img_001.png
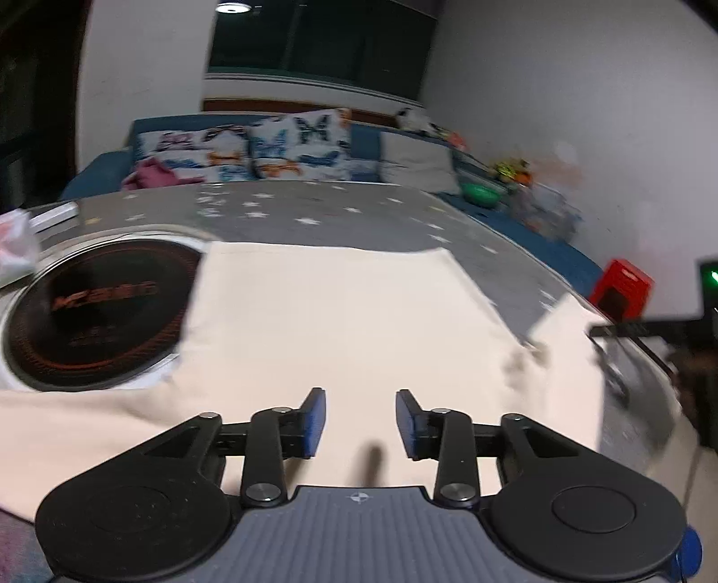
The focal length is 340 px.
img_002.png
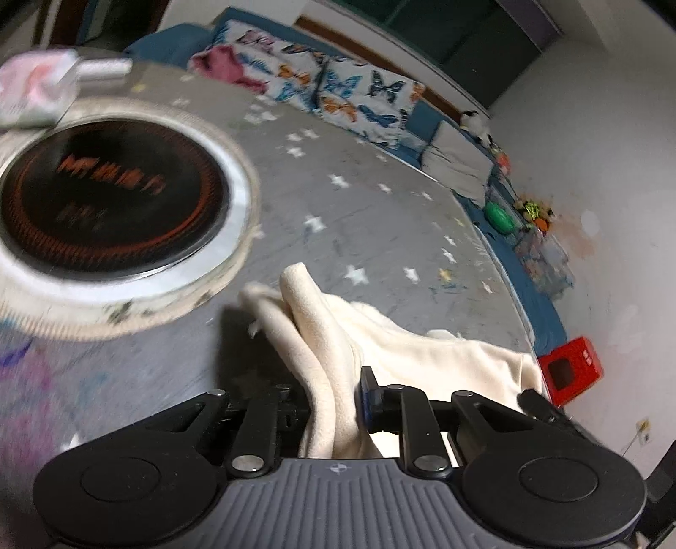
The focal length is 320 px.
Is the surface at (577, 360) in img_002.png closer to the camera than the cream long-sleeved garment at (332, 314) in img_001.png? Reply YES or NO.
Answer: NO
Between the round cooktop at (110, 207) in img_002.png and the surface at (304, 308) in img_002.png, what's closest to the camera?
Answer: the surface at (304, 308) in img_002.png
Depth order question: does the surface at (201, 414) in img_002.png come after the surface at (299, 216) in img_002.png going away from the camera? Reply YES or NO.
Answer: NO
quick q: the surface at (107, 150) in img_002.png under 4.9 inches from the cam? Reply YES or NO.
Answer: NO
